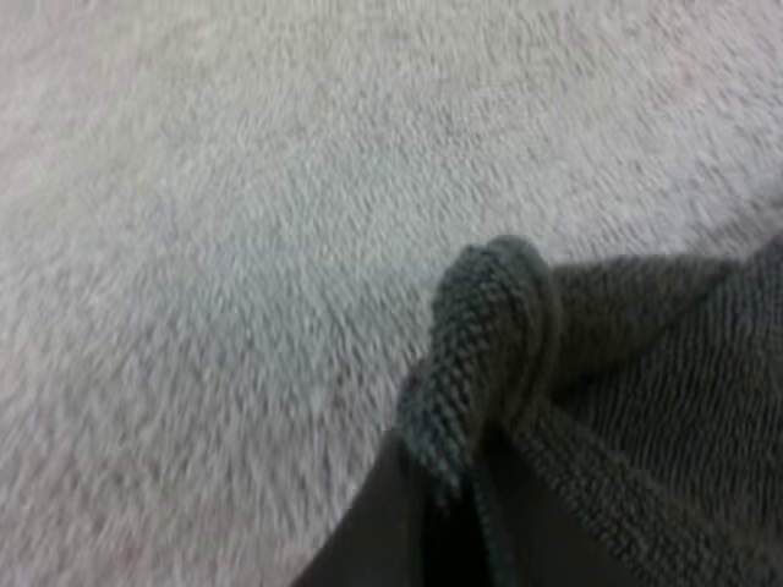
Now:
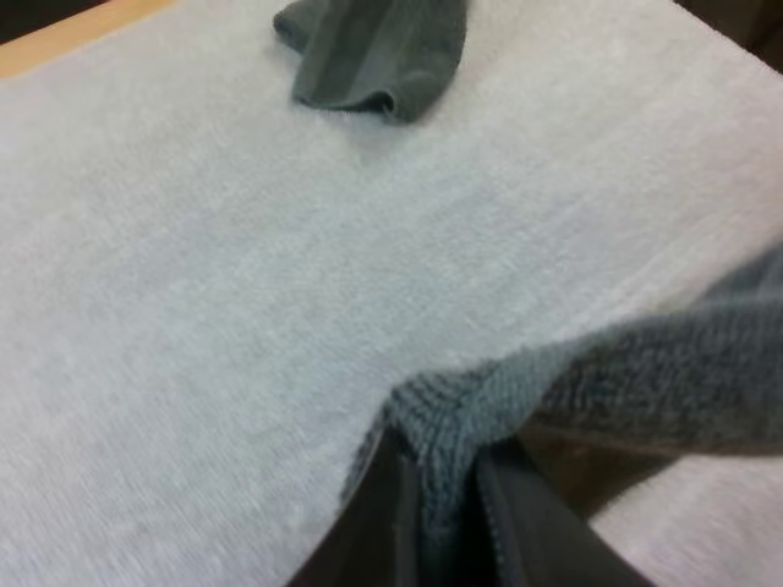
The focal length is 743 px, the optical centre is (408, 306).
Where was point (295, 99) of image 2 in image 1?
out of view
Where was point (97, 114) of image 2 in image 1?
out of view
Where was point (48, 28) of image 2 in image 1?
out of view
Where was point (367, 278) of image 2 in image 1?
out of view
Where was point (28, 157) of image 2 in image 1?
out of view
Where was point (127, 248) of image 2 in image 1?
out of view
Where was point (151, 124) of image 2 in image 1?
out of view
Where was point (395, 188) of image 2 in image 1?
out of view
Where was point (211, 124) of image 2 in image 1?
out of view
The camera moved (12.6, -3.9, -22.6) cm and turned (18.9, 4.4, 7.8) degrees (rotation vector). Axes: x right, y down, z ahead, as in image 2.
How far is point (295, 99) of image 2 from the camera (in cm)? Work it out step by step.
Same point in image 1: out of view, so can't triangulate
Depth by eye ≈ 53.5 cm
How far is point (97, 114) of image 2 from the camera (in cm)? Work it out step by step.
Same point in image 1: out of view, so can't triangulate
Depth by eye ≈ 52.2 cm
